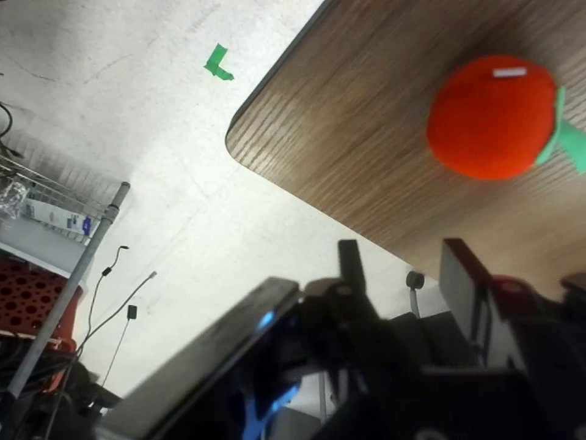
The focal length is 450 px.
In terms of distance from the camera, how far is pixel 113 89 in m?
1.219

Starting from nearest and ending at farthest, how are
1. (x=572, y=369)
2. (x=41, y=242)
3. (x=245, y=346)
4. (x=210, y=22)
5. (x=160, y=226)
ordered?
(x=572, y=369), (x=245, y=346), (x=210, y=22), (x=41, y=242), (x=160, y=226)

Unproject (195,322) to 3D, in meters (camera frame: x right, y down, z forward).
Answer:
(-0.439, 0.469, 2.093)

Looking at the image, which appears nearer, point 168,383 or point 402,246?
point 168,383

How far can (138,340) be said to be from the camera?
2303mm

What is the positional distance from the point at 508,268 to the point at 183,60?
102.1 cm

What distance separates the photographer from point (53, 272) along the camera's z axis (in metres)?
1.337

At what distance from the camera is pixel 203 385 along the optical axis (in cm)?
9.0

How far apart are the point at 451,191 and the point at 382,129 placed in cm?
6.0

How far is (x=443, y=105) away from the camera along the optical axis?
0.198 meters

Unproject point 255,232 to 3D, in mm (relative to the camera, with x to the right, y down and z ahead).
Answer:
(-127, 45, 1582)

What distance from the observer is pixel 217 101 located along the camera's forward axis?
120.9cm

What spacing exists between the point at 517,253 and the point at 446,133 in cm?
13.4

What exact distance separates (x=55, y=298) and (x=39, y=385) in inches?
8.86

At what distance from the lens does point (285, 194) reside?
1.430 meters

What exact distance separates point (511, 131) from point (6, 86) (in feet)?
4.585

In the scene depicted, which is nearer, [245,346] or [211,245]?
[245,346]

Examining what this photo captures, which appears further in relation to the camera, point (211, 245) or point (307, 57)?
point (211, 245)

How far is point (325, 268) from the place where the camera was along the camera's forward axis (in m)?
1.686

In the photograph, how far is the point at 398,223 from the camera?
0.286 meters

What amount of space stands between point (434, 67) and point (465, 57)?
14 millimetres

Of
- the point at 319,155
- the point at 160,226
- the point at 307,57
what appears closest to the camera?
the point at 307,57

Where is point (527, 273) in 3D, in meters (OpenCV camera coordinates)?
(0.164, 0.037, 0.302)
